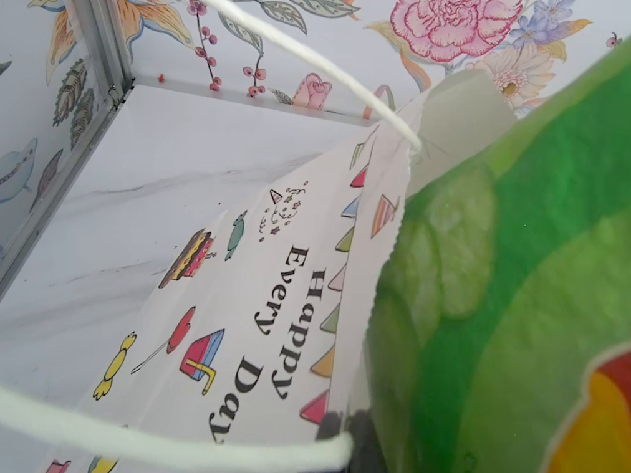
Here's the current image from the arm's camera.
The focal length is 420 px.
Of the spot at (367, 227) and the spot at (249, 62), the one nearer the lens is the spot at (367, 227).
The depth at the spot at (40, 320) is 399 millimetres.
The spot at (17, 355) is at a depth of 382 millimetres.
From the look of it, the spot at (13, 73) is 446 millimetres from the camera.
The spot at (540, 62) lies at roughly 537 millimetres from the camera.
